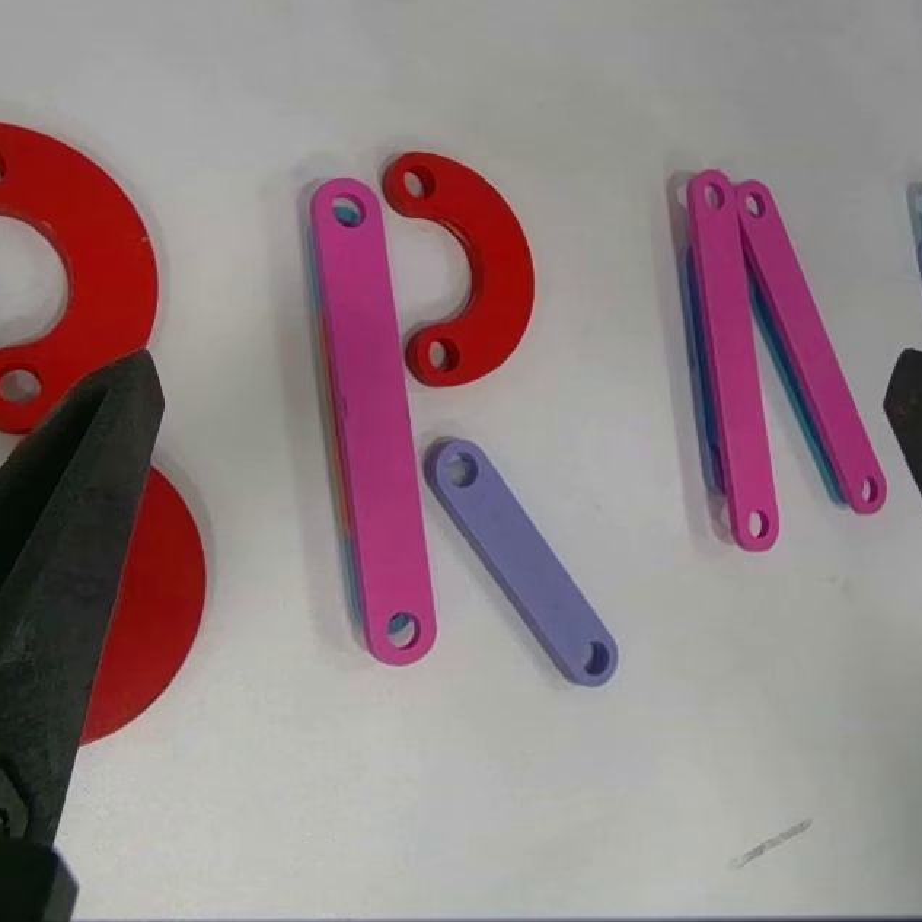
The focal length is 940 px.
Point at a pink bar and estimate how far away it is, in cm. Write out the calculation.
Location: (370, 411)
Opposite edges: (341, 180), (401, 663)
Size in pixels = sqrt((401 - 341)^2 + (663 - 180)^2) = 487 px
Actual size: about 13.0 cm
Depth = focal length * actual size / size in pixels = 940 * 13.0 / 487 = 25.1 cm
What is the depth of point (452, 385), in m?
0.27
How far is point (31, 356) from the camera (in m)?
0.21
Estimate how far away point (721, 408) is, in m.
0.32
